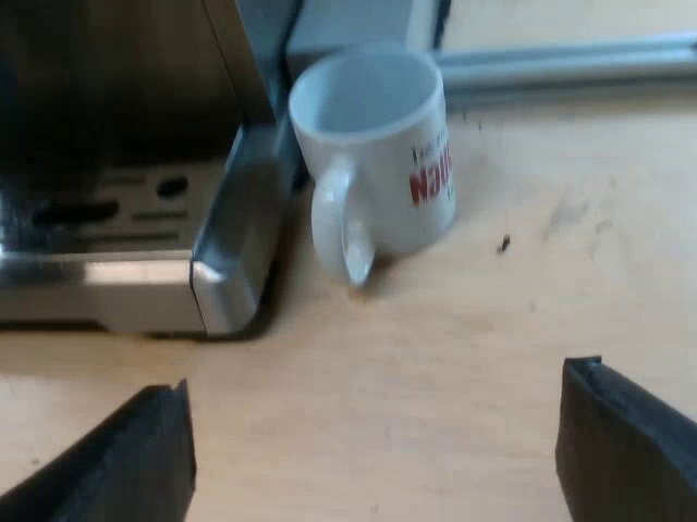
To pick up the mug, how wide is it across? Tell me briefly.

About 7.4 cm.

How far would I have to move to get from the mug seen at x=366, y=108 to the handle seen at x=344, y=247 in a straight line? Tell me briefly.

Just about 9.3 cm.

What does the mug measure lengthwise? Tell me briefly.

It's about 11.7 cm long.

